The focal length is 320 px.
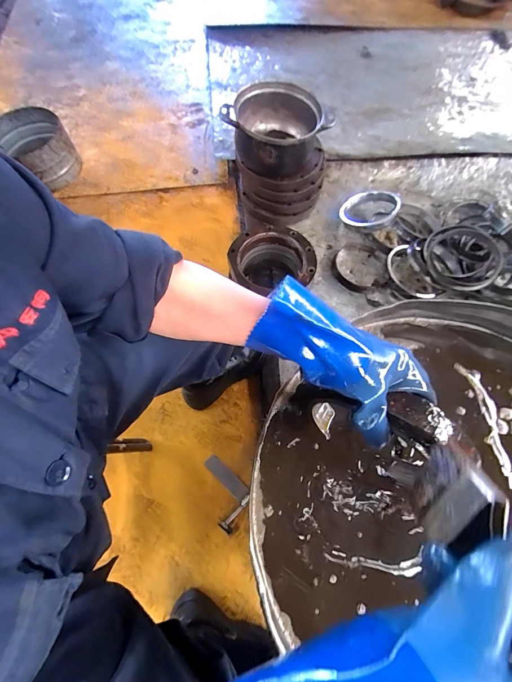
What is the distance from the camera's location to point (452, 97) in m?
1.312

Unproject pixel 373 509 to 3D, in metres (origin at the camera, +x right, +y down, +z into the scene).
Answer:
(0.160, 0.230, 0.442)

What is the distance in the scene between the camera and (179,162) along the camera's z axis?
1.189 m

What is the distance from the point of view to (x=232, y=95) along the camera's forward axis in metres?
1.282

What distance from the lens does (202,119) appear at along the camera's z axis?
1.275 meters

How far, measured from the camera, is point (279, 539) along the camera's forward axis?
0.425 meters

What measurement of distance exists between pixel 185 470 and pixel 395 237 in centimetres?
91.1

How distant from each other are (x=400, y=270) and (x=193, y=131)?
3.111ft

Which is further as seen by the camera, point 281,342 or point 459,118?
point 459,118

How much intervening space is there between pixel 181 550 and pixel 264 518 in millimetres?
395

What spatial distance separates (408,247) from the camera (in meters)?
0.925

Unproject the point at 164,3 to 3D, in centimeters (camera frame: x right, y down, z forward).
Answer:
(-49.7, -183.0, 175.9)

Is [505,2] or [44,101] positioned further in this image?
[505,2]

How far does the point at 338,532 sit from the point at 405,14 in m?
2.637

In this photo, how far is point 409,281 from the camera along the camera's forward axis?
0.957 meters

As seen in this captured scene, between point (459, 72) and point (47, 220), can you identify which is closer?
point (47, 220)

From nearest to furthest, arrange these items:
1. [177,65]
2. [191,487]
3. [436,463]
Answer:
[436,463]
[191,487]
[177,65]

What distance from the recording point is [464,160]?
3.537 ft

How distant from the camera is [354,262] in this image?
3.243ft

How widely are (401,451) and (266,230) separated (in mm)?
602

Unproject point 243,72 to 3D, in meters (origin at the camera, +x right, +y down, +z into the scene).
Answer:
(-0.055, -1.172, 1.415)

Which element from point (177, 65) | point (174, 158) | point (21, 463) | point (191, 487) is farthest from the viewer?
point (177, 65)

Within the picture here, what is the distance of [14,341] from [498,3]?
2467mm
